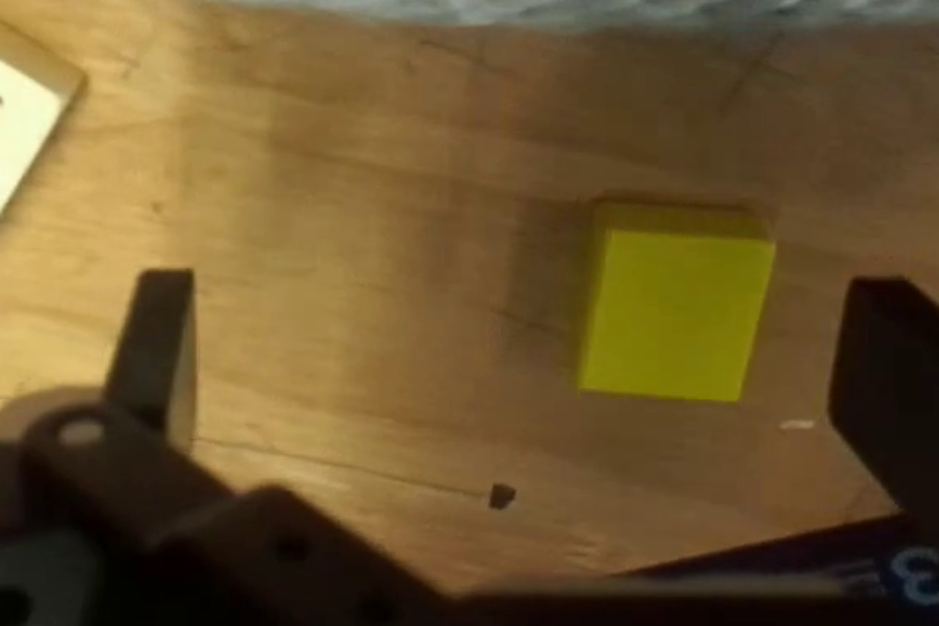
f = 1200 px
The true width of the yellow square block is 3 centimetres.
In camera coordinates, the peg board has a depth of 19 centimetres.
